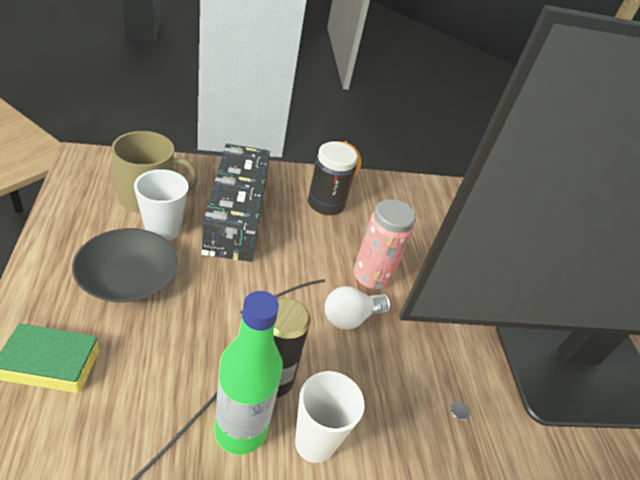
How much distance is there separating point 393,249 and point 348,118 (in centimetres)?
210.5

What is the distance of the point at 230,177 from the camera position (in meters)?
0.81

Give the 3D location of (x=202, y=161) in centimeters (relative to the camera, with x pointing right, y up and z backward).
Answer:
(-21.1, 14.1, -92.7)

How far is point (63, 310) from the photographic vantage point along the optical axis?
66.0cm

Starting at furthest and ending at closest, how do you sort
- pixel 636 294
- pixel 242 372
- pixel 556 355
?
pixel 556 355 > pixel 636 294 > pixel 242 372

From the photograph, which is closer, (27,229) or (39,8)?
(27,229)

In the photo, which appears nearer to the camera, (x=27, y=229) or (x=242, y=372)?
(x=242, y=372)

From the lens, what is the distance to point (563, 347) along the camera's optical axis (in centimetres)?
73.7

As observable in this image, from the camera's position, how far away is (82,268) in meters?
0.69

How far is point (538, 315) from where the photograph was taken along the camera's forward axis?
62.9 centimetres

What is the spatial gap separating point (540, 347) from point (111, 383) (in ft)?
1.91

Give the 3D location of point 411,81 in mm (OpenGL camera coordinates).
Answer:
(561, 972, -3164)

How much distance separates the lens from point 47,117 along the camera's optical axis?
226.3 centimetres

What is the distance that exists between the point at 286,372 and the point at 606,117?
40.6 cm

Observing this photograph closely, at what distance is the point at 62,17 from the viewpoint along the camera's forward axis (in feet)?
9.65

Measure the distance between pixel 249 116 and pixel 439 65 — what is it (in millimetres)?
1746

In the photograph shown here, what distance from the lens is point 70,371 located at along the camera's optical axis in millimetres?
573
